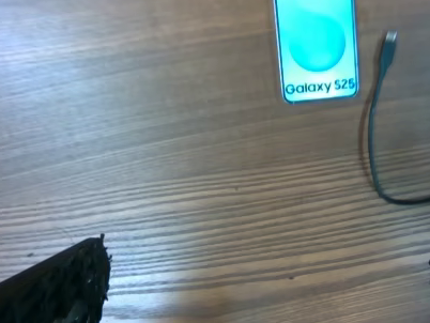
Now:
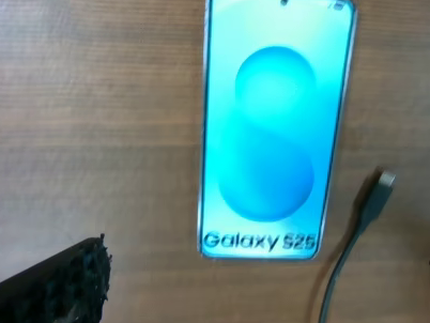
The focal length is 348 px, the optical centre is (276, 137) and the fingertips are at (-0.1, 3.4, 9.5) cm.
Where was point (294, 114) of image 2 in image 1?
[327, 1]
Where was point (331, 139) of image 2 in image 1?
[350, 13]
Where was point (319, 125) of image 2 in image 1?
[342, 6]
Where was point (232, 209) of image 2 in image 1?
[300, 66]
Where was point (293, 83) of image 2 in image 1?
out of view
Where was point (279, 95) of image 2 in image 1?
out of view
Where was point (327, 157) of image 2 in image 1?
[351, 24]
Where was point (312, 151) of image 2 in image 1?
[341, 21]
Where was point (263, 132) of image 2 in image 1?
[311, 14]
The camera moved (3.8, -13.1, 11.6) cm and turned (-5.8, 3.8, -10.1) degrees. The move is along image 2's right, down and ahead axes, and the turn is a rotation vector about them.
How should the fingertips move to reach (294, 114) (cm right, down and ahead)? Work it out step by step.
In image 1: (327, 1)
Lens distortion: small
With the camera's turn undone = (327, 1) rotated by (5.8, -3.8, 10.1) degrees = (332, -30)
Shift in y = -30 - 114 = -144 px
Pixels from centre = -30 - 137 = -167 px
Depth = (focal length · move down - pixels from centre · move ahead) / shift = (348 · (-13.1) - (-167) · 11.6) / (-144) = (-4558.8 - (-1937.2)) / (-144) = -2621.6 / (-144) = 18.2 cm
Right of the camera = (x - centre x) · depth / focal length = (294 - 276) · 18.2 / 348 = 0.9 cm
Down from the camera = (y - centre y) · depth / focal length = (114 - 137) · 18.2 / 348 = -1.2 cm
From the fingertips = (right, down, depth) - fingertips = (0.9, -1.2, 18.2) - (-0.1, 3.4, 9.5) = (1.0, -4.6, 8.7) cm
Is that point where the fingertips would close? no
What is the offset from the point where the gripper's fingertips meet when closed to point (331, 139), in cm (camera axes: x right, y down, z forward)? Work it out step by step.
In image 1: (350, 13)
Lens distortion: small
With the camera's turn undone = (350, 13) rotated by (5.8, -3.8, 10.1) degrees = (353, -12)
Shift in y = -12 - 139 = -151 px
Pixels from centre = -12 - 137 = -149 px
Depth = (focal length · move down - pixels from centre · move ahead) / shift = (348 · (-13.1) - (-149) · 11.6) / (-151) = (-4558.8 - (-1728.4)) / (-151) = -2830.4 / (-151) = 18.7 cm
Right of the camera = (x - centre x) · depth / focal length = (331 - 276) · 18.7 / 348 = 3.0 cm
Down from the camera = (y - centre y) · depth / focal length = (139 - 137) · 18.7 / 348 = 0.1 cm
From the fingertips = (right, down, depth) - fingertips = (3.0, 0.1, 18.7) - (-0.1, 3.4, 9.5) = (3.1, -3.3, 9.2) cm
Is that point where the fingertips would close? no
